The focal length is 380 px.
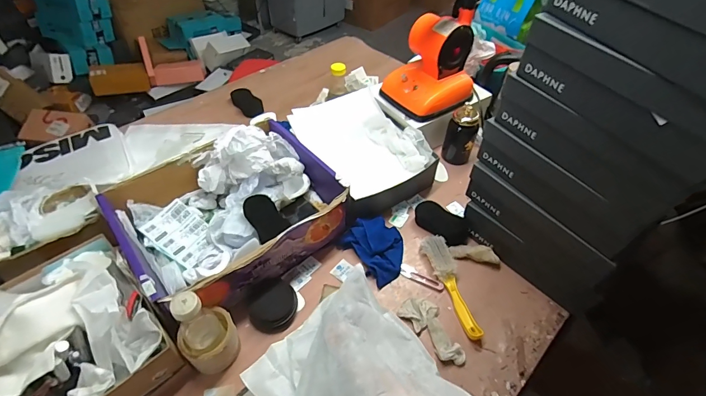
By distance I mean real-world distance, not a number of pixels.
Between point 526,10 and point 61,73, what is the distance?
2504mm

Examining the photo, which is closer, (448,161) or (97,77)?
(448,161)

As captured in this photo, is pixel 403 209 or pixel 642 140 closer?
pixel 642 140

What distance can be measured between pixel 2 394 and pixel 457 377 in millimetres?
684

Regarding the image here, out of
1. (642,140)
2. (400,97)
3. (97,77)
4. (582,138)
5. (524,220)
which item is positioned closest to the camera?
(642,140)

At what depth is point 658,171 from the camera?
0.47m

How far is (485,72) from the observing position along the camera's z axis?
3.417ft

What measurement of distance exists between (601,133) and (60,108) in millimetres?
2528

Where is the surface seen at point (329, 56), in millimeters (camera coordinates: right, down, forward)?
(-86, -520, 1369)

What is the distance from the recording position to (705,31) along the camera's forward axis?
1.215 feet

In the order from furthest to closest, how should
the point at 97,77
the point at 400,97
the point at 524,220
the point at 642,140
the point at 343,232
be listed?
the point at 97,77 → the point at 400,97 → the point at 343,232 → the point at 524,220 → the point at 642,140

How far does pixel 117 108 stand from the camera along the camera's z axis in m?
2.23

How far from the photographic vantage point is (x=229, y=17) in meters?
2.57

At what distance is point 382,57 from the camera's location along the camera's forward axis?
55.01 inches

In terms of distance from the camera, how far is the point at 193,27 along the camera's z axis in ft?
8.05

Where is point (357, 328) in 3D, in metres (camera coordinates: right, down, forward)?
(0.006, 0.157, 0.453)

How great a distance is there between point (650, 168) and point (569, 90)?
15.0 cm

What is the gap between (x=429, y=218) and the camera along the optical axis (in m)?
0.88

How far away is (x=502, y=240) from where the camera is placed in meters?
0.79

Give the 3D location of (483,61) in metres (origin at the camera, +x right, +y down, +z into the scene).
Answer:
(0.366, -0.384, 1.046)

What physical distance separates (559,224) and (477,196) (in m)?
0.17

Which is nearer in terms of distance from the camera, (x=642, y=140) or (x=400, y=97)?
(x=642, y=140)

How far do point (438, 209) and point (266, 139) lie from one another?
42.1 cm
